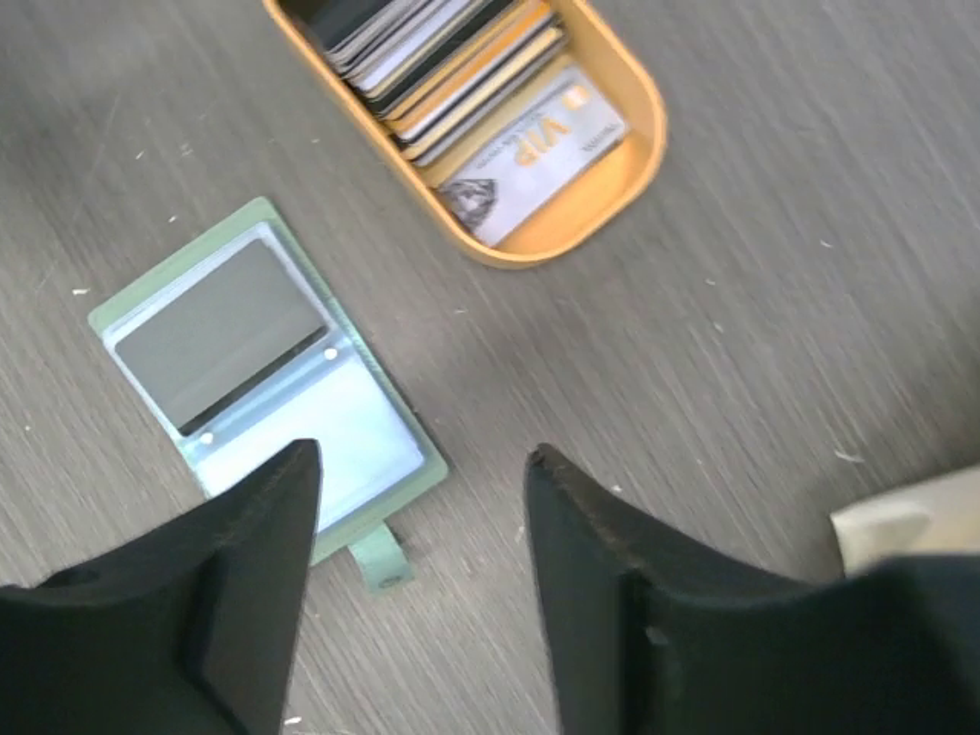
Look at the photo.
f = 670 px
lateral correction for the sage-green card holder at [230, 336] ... left
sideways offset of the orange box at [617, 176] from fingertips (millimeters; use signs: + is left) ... -89
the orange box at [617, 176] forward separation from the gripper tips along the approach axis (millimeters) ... 182
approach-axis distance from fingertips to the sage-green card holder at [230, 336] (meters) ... 0.126
